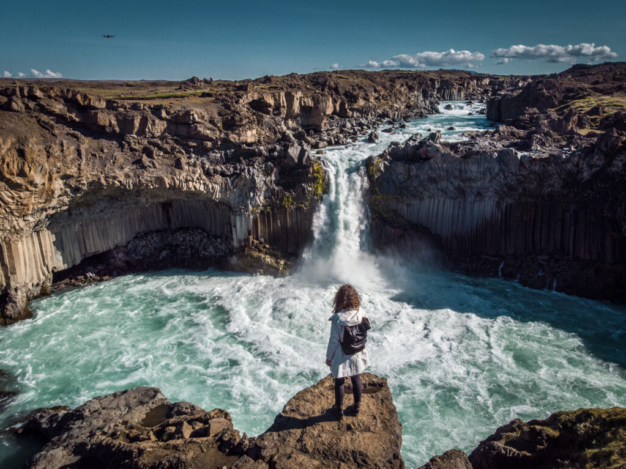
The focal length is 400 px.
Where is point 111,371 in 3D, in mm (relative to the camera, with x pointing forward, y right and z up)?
(15073, -7610, -5180)

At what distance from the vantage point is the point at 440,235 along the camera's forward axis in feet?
80.8

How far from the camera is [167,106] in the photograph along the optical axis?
81.0 feet

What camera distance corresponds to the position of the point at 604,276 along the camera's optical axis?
2062 cm

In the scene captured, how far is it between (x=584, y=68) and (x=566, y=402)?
80162 millimetres

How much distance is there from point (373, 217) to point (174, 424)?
709 inches

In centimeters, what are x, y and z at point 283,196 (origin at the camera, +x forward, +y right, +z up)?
(2465, -185, 235)

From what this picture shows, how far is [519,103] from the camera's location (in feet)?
145

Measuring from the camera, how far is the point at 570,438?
309 inches

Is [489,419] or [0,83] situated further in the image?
[0,83]

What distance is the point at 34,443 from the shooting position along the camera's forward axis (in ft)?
37.4

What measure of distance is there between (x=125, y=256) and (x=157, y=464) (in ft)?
61.5

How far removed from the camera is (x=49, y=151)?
61.9 feet

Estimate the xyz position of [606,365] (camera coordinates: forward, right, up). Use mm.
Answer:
(15259, 11229, -5005)

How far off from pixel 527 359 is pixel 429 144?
13.6m

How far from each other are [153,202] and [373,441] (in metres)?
20.6

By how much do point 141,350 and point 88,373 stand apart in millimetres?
2075

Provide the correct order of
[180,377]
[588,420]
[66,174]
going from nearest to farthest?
1. [588,420]
2. [180,377]
3. [66,174]

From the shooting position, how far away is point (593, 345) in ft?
54.5

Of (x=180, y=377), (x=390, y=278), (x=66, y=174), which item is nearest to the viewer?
(x=180, y=377)

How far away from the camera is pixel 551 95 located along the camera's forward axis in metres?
39.4

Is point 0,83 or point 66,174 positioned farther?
point 0,83
